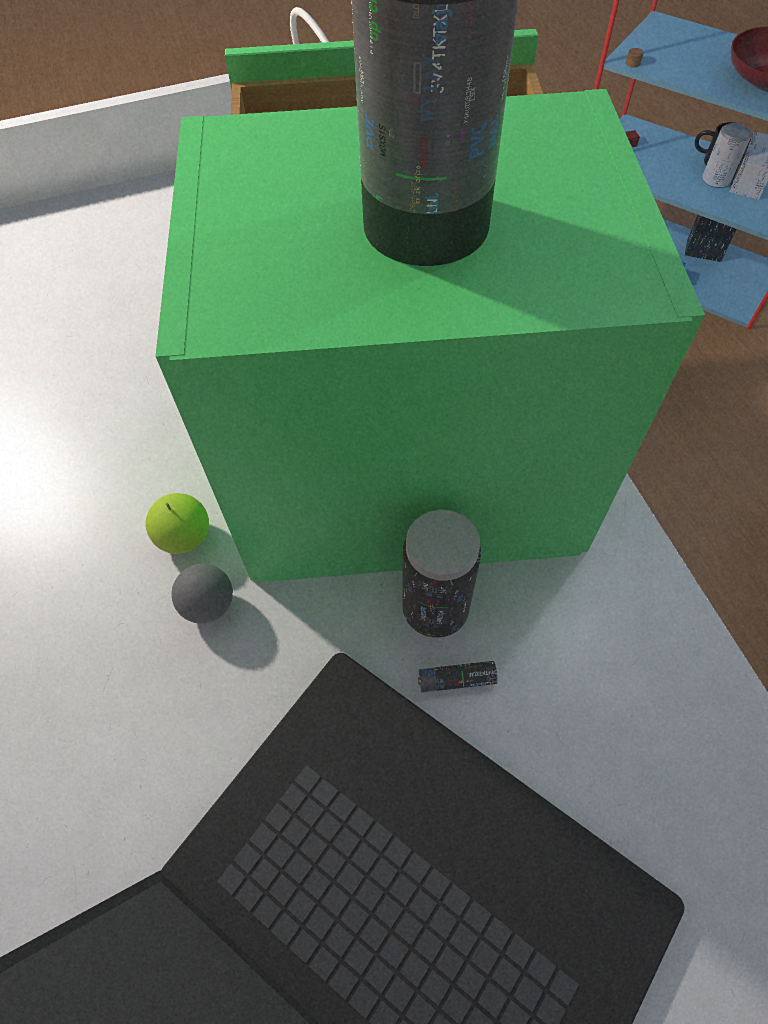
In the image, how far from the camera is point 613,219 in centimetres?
49.3

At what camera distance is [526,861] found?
56.8 cm

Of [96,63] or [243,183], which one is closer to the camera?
[243,183]

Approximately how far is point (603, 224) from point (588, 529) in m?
0.285

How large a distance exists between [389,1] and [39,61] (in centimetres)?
280.8

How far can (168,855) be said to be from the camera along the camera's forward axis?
1.922ft

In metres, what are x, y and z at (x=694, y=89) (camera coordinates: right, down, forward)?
(0.641, -0.872, 1.462)

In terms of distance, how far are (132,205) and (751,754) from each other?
1.026 metres

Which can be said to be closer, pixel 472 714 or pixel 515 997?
pixel 515 997

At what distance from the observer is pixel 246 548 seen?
648mm

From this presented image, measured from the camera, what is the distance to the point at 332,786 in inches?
23.57

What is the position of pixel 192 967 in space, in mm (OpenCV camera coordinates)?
(-133, 318, 494)

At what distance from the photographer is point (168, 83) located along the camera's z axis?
2.405 metres

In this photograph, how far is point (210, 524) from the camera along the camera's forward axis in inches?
29.38

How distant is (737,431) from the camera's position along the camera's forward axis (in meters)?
1.619

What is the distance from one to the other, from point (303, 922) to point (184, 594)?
288mm

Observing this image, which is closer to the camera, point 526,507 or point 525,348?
point 525,348

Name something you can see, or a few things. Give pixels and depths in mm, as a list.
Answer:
- jar (439, 572): 558 mm
- laptop (361, 894): 557 mm
